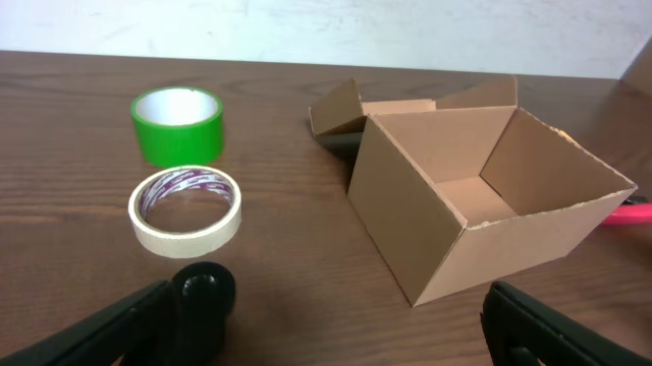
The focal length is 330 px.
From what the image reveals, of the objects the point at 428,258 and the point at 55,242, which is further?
the point at 55,242

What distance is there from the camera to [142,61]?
51.9 centimetres

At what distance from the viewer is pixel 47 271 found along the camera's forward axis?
240 mm

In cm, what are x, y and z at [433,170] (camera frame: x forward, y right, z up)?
(37.7, 12.0, 1.5)

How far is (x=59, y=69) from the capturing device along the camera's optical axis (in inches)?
18.23

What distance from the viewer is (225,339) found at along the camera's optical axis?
0.22 meters

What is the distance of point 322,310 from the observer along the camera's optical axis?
0.823ft

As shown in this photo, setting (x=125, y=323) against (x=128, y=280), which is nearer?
(x=125, y=323)

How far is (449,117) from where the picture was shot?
0.33 m

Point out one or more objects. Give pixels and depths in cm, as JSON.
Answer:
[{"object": "box", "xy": [423, 219], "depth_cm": 23.3}]

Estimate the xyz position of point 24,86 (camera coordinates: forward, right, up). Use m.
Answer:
(0.417, -0.386, 0.124)

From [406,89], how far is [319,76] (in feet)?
0.52

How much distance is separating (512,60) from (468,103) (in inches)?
17.24

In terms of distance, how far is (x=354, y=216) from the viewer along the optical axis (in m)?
0.33

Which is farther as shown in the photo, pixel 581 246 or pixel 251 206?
pixel 581 246

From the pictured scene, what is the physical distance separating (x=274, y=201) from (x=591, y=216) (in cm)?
27.6

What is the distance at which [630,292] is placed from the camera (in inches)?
12.29

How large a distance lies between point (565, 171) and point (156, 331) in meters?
0.36
